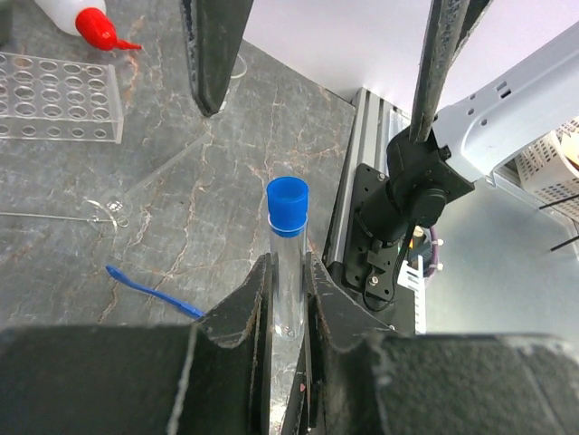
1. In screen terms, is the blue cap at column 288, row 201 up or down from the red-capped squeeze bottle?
down
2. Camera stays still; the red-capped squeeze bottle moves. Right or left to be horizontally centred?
right
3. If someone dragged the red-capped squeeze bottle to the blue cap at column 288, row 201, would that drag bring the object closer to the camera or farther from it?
closer
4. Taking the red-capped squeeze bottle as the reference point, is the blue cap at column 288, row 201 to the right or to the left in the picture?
right
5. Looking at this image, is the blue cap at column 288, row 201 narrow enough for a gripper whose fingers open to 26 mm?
yes
